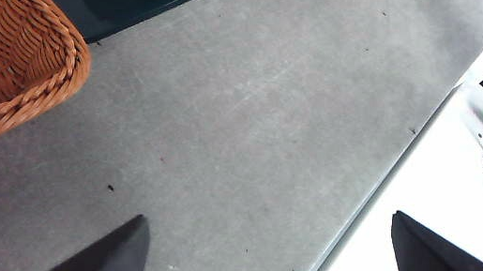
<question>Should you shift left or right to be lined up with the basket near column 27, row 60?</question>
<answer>Left</answer>
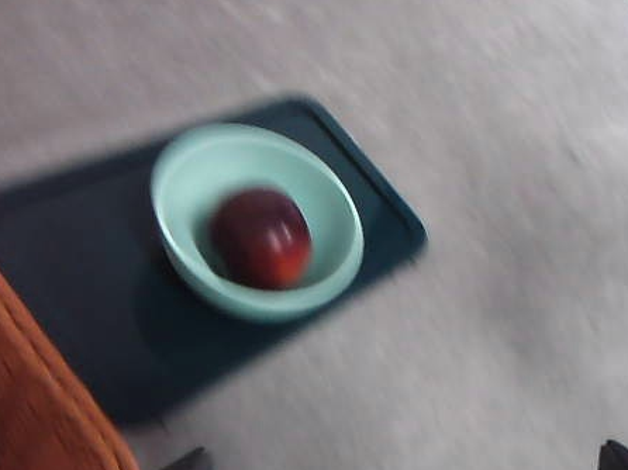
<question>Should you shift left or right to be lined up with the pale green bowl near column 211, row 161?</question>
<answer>Left</answer>
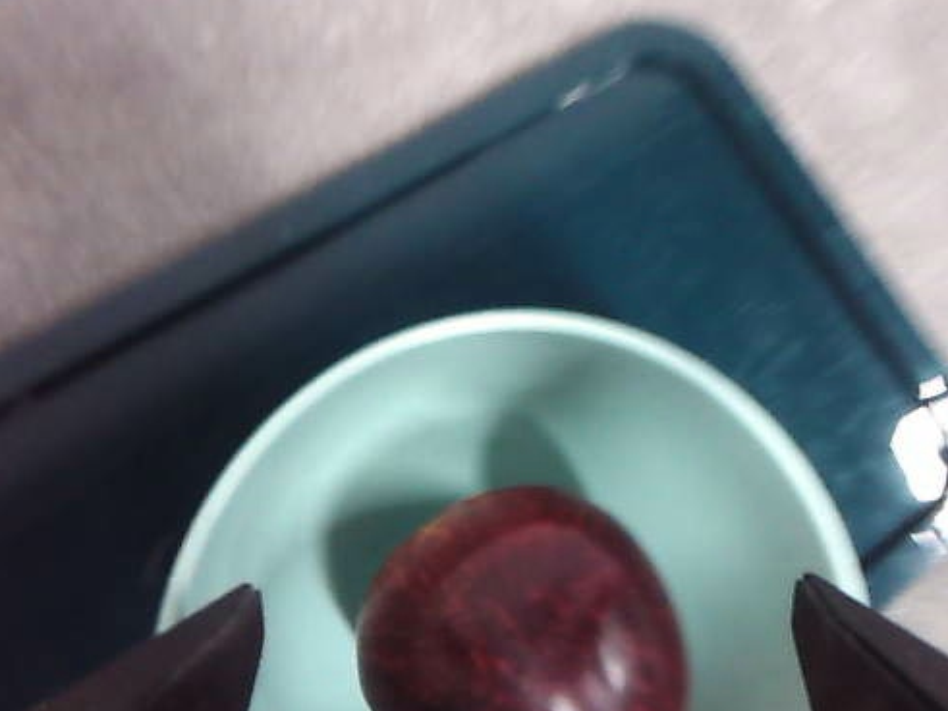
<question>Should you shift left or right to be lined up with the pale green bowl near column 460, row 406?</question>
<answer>Left</answer>
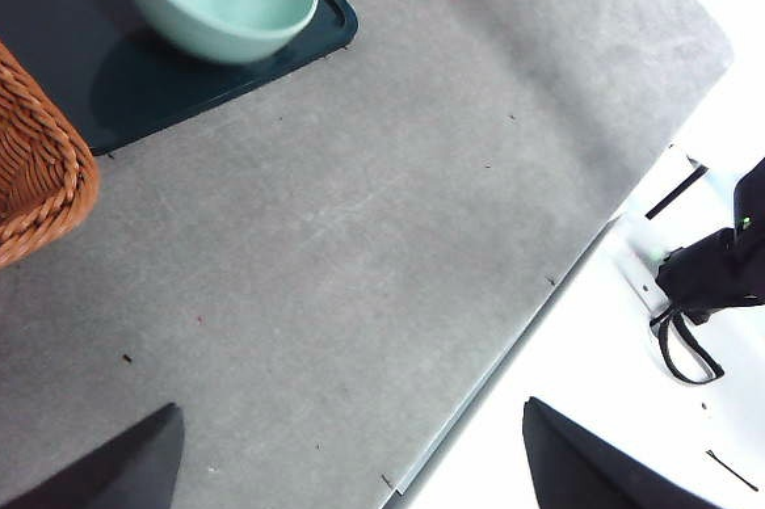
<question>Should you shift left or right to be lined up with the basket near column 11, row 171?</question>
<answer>Left</answer>
